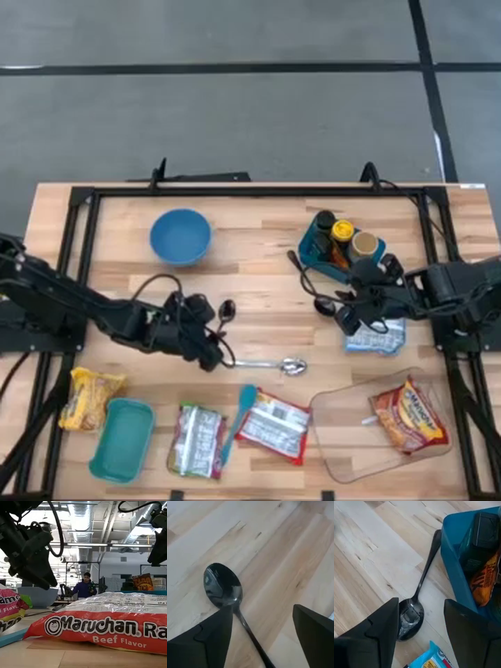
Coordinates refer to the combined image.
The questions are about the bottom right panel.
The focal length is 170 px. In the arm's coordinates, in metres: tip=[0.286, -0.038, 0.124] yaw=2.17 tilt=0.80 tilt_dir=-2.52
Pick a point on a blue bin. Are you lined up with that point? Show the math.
Blue bin: pixel (457, 526)
Going straight down, the gripper lands at: (417, 629)
Error right in the picture ≈ 0.065 m
Error up in the picture ≈ 0.146 m
Picture right, in the arm's axes = (cos(yaw), sin(yaw)) = (cos(2.17), sin(2.17)) = (-0.564, 0.826)
Picture up, in the arm's axes = (-sin(yaw), cos(yaw)) = (-0.826, -0.564)
Move = error right * picture right + error up * picture up = 0.065 * (-0.564, 0.826) + 0.146 * (-0.826, -0.564) = (-0.157, -0.029) m
New position = tip + move = (0.286, -0.038) + (-0.157, -0.029) = (0.129, -0.067) m
Distance to move = sqrt((-0.157)^2 + (-0.029)^2) = 0.160 m
Lined up (within 0.02 m)? 0.160 >= 0.02, so no
